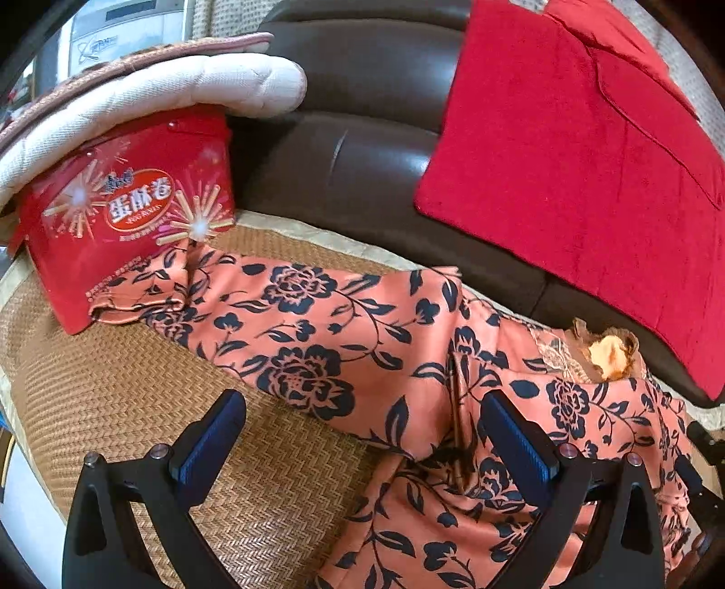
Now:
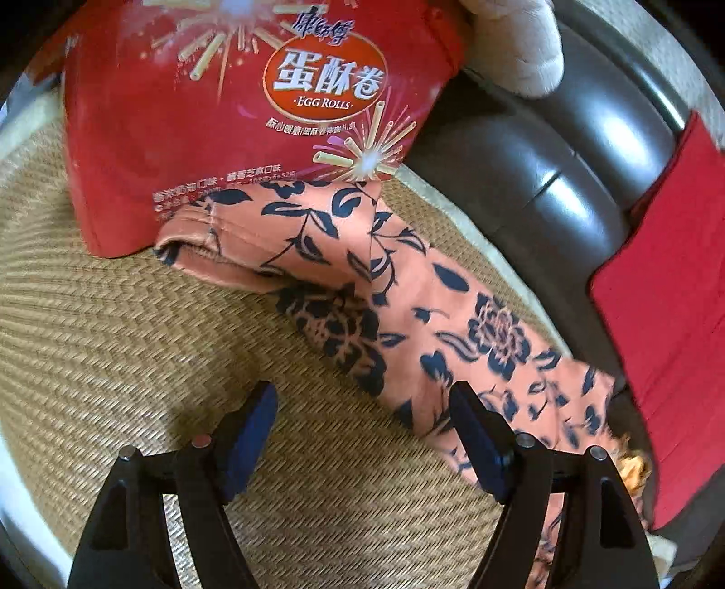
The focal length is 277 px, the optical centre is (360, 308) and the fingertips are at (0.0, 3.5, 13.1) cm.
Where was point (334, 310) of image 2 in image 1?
[169, 313]
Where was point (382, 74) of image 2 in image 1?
[166, 178]
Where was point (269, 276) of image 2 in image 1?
[138, 309]
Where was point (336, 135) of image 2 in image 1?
[162, 225]
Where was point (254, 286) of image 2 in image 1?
[134, 317]
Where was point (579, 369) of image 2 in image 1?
[401, 276]
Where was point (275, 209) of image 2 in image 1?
[138, 279]
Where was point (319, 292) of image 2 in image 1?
[160, 308]
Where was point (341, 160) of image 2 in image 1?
[176, 236]
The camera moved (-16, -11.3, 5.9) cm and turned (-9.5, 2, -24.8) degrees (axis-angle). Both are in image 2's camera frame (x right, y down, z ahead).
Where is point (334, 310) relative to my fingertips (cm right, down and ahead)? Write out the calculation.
In image 1: (169, 313)
Lens distortion: too large to triangulate
Depth by eye ≈ 15.2 cm
Right of the camera = (x - centre x) × depth / focal length = (334 - 360) × 15.2 / 277 = -1.4 cm
Down from the camera = (y - centre y) × depth / focal length = (310 - 308) × 15.2 / 277 = 0.1 cm
Offset = (right, down, depth) - fingertips = (-1.4, 0.1, 15.2) - (0.0, 3.5, 13.1) = (-1.4, -3.4, 2.1) cm
Between the fingers? no
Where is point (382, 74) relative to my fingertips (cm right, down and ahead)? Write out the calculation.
In image 1: (166, 178)
Lens distortion: too large to triangulate
Depth by eye ≈ 14.1 cm
Right of the camera ≈ 1.5 cm
Down from the camera ≈ -16.3 cm
Offset = (right, down, depth) - fingertips = (1.5, -16.3, 14.1) - (0.0, 3.5, 13.1) = (1.5, -19.8, 1.0) cm
Between the fingers? no
